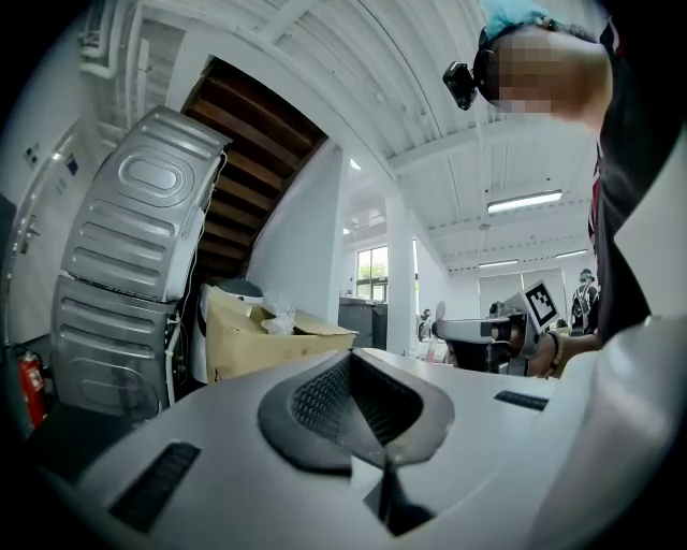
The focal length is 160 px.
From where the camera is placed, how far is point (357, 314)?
1.379 metres

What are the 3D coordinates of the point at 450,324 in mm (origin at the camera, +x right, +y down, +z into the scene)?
(144, 73, 194)

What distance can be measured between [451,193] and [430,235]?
1.189 m

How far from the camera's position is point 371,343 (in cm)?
160.8

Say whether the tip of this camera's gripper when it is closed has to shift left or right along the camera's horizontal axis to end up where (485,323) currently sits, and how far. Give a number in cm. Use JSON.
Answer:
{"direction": "right", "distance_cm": 17.4}

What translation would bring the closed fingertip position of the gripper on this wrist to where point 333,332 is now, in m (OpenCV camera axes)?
(-0.060, 0.212, 0.576)

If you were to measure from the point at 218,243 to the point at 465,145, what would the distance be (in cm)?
299.0

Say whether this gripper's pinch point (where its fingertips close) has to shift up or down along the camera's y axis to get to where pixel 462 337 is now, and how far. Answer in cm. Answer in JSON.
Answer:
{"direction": "down", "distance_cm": 3.4}

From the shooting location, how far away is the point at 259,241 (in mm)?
2114

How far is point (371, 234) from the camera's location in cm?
350.6

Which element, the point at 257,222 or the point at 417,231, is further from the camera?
the point at 417,231

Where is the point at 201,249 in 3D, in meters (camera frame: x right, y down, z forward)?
(-1.768, -0.276, 1.601)

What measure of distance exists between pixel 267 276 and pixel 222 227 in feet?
2.799

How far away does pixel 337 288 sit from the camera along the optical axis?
3.505ft

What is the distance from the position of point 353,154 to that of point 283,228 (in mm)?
1053

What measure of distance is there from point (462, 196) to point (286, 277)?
2719mm

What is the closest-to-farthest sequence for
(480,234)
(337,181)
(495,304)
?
(495,304), (337,181), (480,234)

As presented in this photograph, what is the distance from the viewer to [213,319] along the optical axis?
515mm

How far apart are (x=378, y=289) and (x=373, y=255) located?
2.915 feet

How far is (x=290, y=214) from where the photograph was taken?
1661mm

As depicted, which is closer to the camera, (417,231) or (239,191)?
(239,191)

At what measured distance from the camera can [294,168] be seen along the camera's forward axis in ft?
4.755

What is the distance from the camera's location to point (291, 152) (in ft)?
4.562

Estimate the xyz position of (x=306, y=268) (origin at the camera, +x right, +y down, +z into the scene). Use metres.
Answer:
(-0.296, -0.032, 1.221)

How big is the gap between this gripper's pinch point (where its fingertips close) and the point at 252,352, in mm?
466

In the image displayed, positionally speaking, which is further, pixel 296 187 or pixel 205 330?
pixel 296 187

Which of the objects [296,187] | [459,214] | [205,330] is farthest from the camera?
[459,214]
